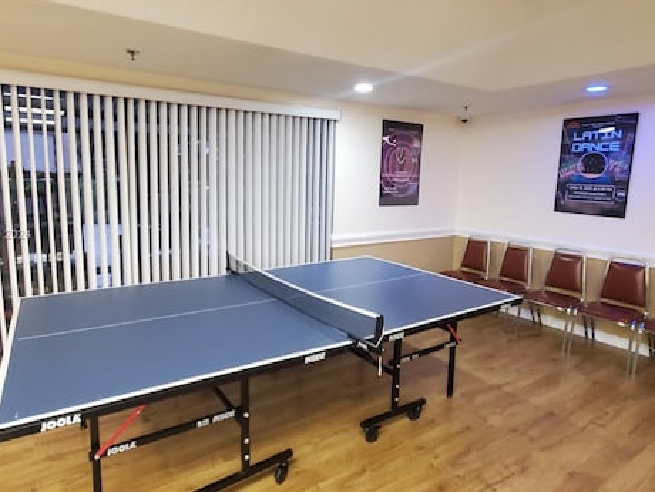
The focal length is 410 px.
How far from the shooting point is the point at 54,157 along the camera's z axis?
295cm

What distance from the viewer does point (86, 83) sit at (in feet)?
9.58

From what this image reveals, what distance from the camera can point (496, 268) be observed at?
17.6 feet

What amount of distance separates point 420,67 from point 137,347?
285 cm

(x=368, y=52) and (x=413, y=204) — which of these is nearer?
(x=368, y=52)

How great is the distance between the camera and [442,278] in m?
3.48

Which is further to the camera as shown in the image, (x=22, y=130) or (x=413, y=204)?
(x=413, y=204)

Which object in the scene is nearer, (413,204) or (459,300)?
(459,300)

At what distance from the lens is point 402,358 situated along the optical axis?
114 inches

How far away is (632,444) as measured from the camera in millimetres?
2757

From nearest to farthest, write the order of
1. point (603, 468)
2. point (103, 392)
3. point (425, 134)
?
point (103, 392) → point (603, 468) → point (425, 134)

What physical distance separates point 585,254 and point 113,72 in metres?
4.76

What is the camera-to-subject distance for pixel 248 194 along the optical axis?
3.94 metres

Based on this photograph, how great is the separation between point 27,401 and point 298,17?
2.43 meters

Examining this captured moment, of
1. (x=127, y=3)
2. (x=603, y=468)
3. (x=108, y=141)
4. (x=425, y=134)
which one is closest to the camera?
(x=127, y=3)

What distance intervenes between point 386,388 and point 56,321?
2.31 metres

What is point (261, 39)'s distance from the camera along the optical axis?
2506mm

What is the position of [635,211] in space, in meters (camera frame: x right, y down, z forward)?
(2.93, -0.33, 4.13)

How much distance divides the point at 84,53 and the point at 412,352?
3.07 m

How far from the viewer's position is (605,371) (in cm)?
376

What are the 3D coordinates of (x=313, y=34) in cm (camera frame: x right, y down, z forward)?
(-9, -138, 267)

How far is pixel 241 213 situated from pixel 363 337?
2.17 metres

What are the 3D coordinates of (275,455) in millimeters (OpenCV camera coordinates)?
(-299, 1177, 2353)
